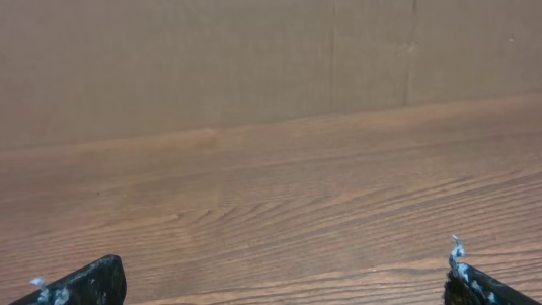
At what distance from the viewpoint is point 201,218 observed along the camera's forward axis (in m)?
0.394

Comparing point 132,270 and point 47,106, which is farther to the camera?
point 47,106

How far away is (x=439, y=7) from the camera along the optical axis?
56.3 cm

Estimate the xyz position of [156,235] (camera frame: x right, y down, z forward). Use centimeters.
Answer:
(-12.8, 9.3, 37.4)

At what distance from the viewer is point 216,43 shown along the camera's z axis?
566 millimetres

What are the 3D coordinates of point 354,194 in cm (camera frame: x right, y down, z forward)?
(10.4, 5.2, 40.4)

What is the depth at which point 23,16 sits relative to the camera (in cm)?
53.2

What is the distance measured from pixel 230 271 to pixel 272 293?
0.050 meters

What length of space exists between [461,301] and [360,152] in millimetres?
422

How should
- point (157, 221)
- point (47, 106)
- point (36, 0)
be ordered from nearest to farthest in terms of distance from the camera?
point (157, 221)
point (36, 0)
point (47, 106)

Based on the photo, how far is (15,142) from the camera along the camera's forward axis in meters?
0.623

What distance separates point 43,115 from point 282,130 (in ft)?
1.389

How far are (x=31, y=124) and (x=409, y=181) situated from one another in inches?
25.28

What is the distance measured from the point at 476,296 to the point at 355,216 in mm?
296

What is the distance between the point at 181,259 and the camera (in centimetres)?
33.7

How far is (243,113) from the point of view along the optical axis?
0.627 m

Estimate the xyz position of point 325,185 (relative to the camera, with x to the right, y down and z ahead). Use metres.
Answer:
(0.072, 0.044, 0.426)

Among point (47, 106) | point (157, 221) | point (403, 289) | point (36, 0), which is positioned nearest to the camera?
point (403, 289)

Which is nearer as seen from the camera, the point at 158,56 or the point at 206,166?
the point at 206,166

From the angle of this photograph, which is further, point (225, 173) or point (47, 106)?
point (47, 106)

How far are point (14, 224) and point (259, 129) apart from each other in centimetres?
37.1

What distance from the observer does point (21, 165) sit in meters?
0.560

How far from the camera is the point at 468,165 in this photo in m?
0.433
